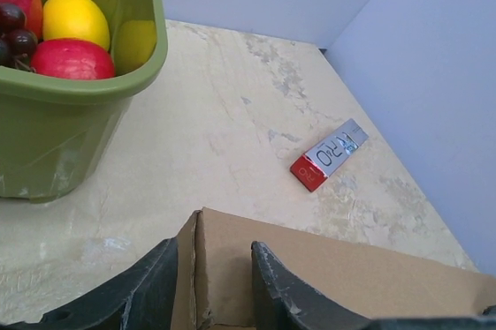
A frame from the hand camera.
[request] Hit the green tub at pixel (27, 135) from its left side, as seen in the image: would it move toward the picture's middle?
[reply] Yes
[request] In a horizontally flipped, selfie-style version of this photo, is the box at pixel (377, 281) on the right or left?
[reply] Left
